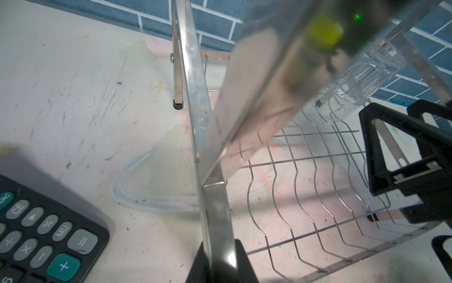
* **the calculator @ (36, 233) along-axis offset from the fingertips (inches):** 1.7
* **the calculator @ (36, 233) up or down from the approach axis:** down
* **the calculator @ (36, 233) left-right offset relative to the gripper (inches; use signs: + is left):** 6.8
